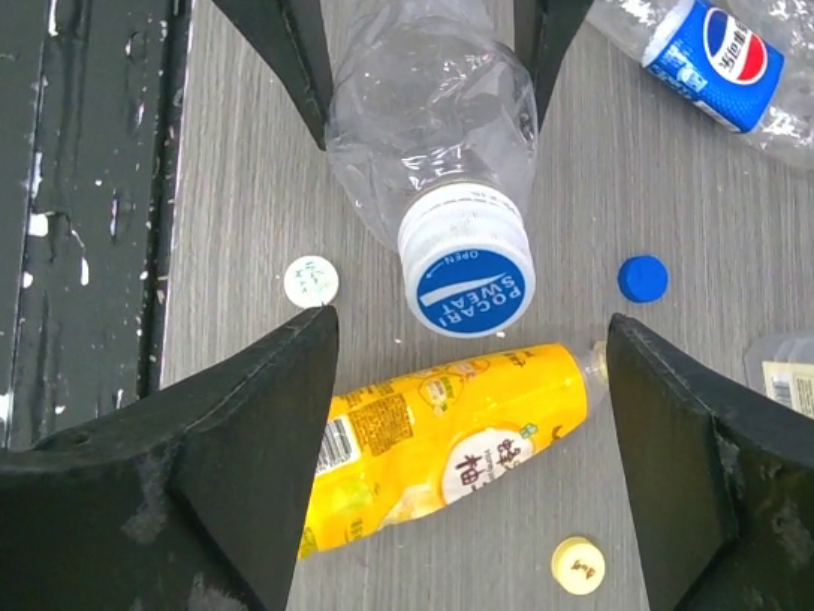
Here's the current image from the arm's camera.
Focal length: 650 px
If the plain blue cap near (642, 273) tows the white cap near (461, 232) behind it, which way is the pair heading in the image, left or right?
right

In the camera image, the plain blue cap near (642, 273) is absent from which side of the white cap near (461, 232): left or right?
left

